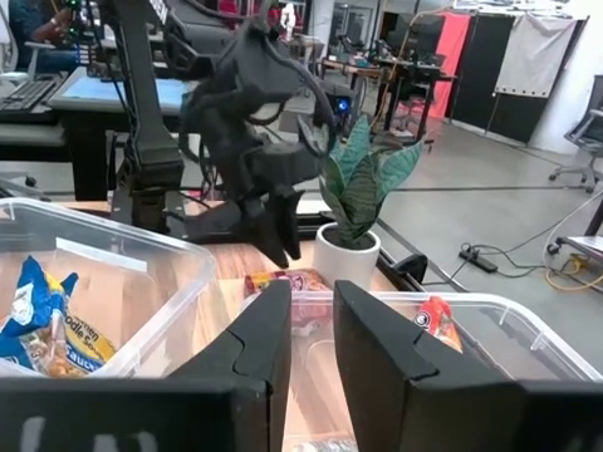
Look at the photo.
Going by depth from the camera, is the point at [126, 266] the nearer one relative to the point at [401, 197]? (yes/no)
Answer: yes
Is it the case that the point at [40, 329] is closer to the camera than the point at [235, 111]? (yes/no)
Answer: yes
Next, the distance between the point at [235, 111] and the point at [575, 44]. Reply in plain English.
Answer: They're about 5.17 metres apart.
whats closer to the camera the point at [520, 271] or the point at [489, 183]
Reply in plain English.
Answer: It looks like the point at [520, 271] is nearer.
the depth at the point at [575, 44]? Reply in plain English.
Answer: Roughly 4.33 metres.
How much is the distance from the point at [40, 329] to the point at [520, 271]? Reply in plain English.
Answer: It comes to 2.54 metres.
